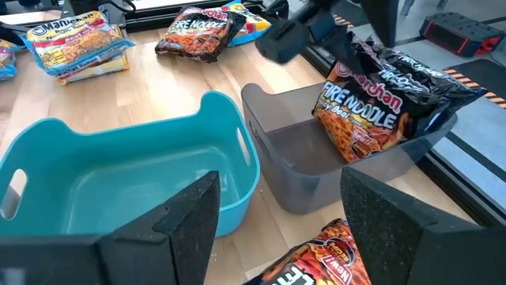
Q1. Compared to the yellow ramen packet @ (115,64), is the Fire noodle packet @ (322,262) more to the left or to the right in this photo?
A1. Right

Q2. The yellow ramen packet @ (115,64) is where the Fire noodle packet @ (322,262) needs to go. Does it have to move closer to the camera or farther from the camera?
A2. Farther

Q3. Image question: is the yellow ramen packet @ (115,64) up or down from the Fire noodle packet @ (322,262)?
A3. Up

